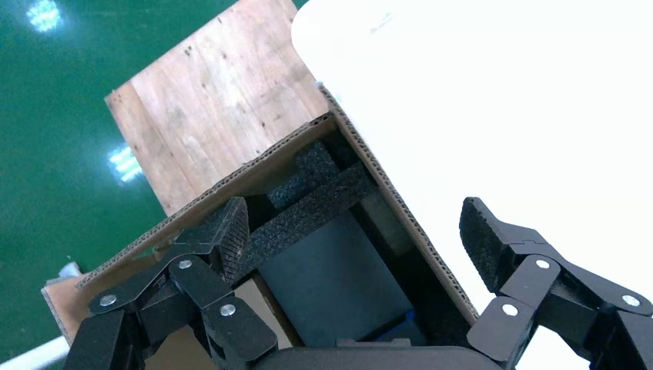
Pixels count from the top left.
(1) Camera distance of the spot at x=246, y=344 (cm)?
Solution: roughly 7.7 centimeters
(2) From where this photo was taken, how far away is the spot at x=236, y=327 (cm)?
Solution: roughly 8.2 centimeters
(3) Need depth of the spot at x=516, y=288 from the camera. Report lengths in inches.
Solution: roughly 3.7 inches
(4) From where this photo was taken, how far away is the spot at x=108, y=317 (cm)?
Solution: roughly 8.6 centimeters
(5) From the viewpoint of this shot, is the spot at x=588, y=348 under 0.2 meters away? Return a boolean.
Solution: true
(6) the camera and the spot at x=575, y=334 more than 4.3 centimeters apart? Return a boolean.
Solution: true
